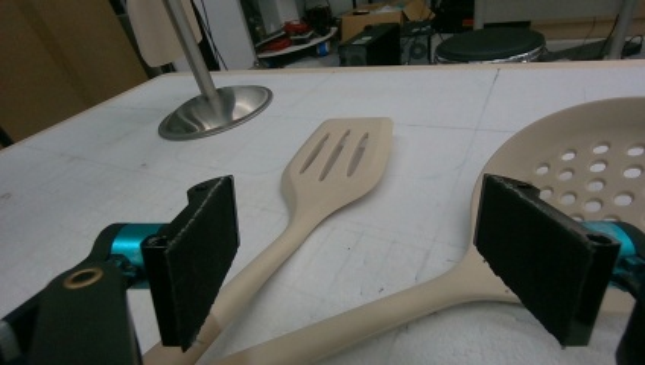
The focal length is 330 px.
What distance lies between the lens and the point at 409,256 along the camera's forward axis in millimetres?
177

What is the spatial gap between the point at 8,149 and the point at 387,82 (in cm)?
54.0

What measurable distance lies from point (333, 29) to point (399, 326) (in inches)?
126.80

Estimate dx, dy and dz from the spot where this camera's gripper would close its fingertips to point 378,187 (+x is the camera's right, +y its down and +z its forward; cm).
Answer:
(2.9, -0.2, 11.6)

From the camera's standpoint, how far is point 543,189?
0.17 m

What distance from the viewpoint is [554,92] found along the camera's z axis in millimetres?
283

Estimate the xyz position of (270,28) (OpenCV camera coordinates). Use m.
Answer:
(-0.485, -1.409, 3.026)

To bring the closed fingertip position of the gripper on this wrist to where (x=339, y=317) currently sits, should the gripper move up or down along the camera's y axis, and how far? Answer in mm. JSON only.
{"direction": "down", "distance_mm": 51}

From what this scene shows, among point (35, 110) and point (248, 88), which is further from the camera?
point (35, 110)

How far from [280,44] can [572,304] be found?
3071 mm

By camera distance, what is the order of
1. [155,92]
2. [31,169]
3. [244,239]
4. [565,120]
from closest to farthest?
[565,120]
[244,239]
[31,169]
[155,92]

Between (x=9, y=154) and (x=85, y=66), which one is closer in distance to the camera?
(x=9, y=154)

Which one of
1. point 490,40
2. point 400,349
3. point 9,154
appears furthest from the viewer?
point 490,40

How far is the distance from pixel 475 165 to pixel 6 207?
43.1 centimetres

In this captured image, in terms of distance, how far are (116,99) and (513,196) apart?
65.8 centimetres

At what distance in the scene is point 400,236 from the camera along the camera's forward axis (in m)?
0.19

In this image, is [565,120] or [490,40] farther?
[490,40]

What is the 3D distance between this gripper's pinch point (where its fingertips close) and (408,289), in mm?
62

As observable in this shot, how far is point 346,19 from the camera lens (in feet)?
8.53

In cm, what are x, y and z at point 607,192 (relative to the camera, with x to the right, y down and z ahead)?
(12.5, 0.5, 14.4)

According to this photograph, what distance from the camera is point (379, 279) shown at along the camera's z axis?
0.17 metres

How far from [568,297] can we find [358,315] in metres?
0.09

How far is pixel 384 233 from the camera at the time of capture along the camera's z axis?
0.637ft

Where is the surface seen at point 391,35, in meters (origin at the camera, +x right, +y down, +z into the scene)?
(0.366, -0.775, 1.753)

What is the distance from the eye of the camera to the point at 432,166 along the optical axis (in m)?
0.23

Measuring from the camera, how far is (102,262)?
0.213ft

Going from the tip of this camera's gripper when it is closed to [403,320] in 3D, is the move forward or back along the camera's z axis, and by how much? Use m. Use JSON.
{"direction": "forward", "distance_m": 0.027}
